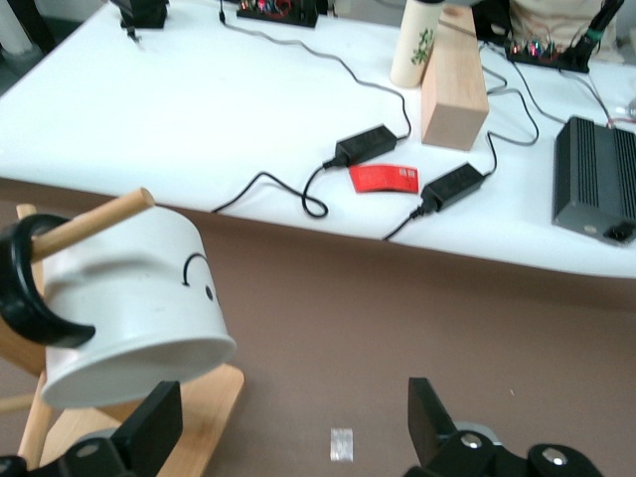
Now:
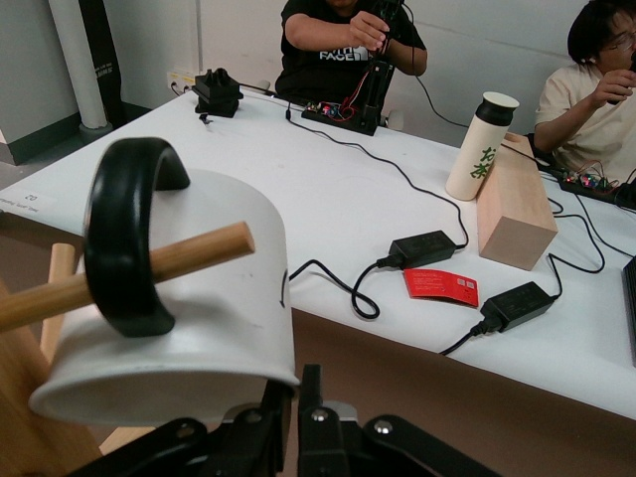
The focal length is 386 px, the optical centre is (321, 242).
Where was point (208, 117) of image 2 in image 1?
[136, 32]
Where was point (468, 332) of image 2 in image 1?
[408, 217]
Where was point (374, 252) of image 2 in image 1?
[320, 155]
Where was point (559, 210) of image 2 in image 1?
[503, 84]
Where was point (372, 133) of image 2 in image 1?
[313, 25]
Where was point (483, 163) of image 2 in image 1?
[422, 47]
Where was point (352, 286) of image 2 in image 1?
[301, 191]
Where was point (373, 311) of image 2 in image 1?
[322, 211]
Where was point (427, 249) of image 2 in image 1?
[370, 145]
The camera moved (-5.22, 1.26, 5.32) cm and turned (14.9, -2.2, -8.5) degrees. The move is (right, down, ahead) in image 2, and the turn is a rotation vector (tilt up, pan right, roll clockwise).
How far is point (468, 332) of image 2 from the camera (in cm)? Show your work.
In image 1: (408, 217)
Lens distortion: small
Corrected for the turn = (408, 217) rotated by (-14.9, 2.2, 8.5) degrees = (421, 333)
Shift in x = 421 - 468 = -47 px
Pixels from centre = 421 - 321 = 100 px
Depth = (focal length * move right - pixels from centre * move ahead) / shift = (386 * (-5.22) - 100 * 5.32) / (-47) = (-2014.92 - 532) / (-47) = -2546.92 / (-47) = 54.2 cm
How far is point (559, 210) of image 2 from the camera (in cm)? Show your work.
In image 1: (503, 84)
Lens distortion: small
Corrected for the turn = (503, 84) rotated by (-14.9, 2.2, 8.5) degrees = (523, 218)
Shift in x = 523 - 559 = -36 px
Pixels from centre = 523 - 321 = 202 px
Depth = (focal length * move right - pixels from centre * move ahead) / shift = (386 * (-5.22) - 202 * 5.32) / (-36) = (-2014.92 - 1074.64) / (-36) = -3089.56 / (-36) = 85.8 cm
